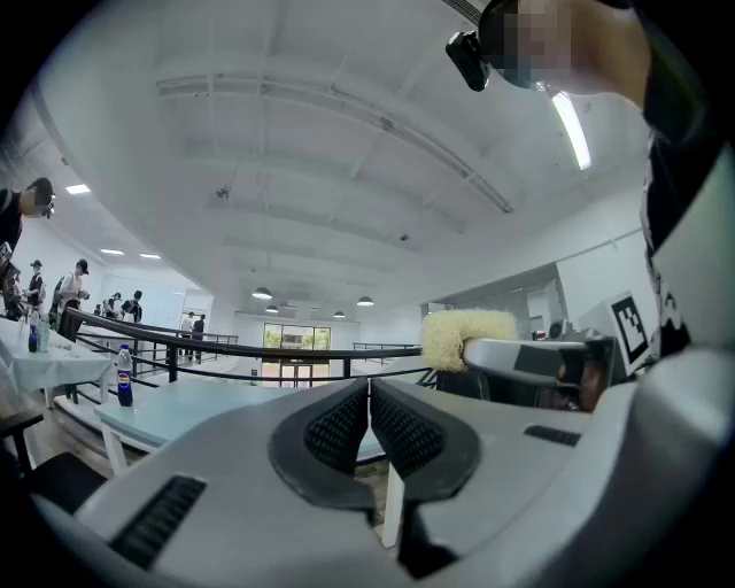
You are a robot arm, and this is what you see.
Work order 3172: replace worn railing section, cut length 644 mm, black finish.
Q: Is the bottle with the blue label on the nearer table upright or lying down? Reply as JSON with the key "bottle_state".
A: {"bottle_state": "upright"}
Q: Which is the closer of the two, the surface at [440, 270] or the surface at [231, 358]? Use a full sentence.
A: Of the surface at [231, 358] and the surface at [440, 270], the one nearer the lens is the surface at [440, 270].
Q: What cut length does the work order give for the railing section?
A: The cut length given is 644 mm.
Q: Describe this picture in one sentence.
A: A fisheye view past a black-tipped gripper shows a bright white hall with tables, black railings, ceiling lights and several people standing around.
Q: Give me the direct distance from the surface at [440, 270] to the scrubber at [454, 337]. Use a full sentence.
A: The scrubber at [454, 337] lies at a distance from the surface at [440, 270] of about 5.11 m.
